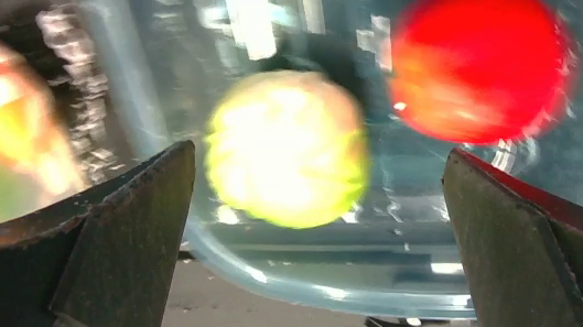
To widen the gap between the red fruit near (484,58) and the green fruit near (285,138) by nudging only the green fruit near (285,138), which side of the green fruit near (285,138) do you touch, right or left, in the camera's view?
Right.
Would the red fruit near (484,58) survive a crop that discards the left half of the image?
Yes.
